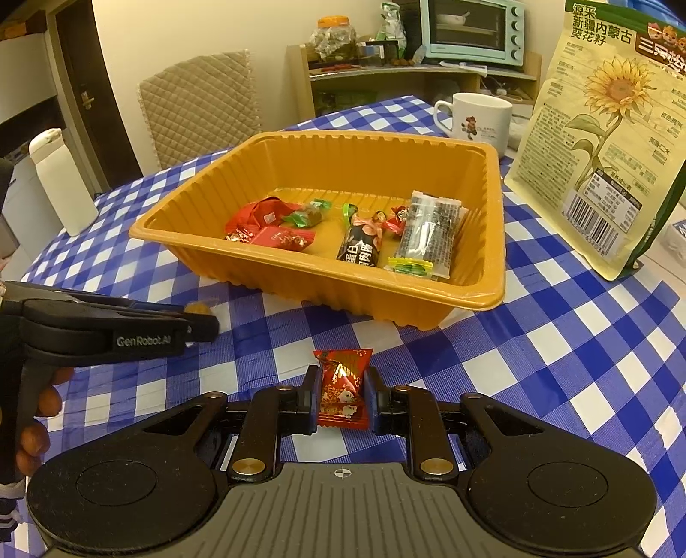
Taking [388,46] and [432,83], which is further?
[432,83]

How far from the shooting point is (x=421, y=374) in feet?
0.609

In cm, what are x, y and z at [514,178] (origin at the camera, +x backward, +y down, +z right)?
(-32.5, -14.1, 20.5)

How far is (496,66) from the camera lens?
0.887 meters

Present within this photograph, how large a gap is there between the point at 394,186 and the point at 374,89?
115.4 cm

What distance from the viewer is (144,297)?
26.0cm

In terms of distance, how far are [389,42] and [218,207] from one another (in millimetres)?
967

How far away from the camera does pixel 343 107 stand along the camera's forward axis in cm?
116.3

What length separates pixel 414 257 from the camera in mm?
227

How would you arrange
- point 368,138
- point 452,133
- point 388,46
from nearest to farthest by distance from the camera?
point 368,138, point 452,133, point 388,46

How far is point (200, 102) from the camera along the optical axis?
913 millimetres

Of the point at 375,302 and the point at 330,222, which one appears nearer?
the point at 375,302

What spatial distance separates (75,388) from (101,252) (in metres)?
0.215

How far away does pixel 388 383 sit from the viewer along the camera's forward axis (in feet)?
0.605

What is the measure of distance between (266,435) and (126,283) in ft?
0.979

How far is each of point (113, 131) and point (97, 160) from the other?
34.9 cm

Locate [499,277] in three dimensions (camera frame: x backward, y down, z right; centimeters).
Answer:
(-14.5, -0.9, 7.7)

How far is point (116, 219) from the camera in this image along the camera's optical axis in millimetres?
389

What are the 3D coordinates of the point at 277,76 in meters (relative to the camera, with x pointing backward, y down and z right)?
(-1.045, -0.880, -0.260)

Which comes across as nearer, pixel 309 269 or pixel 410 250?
pixel 309 269

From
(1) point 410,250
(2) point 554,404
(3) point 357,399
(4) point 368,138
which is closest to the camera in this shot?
(3) point 357,399

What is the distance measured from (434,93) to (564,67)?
3.508 feet

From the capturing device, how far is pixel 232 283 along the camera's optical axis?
0.256m
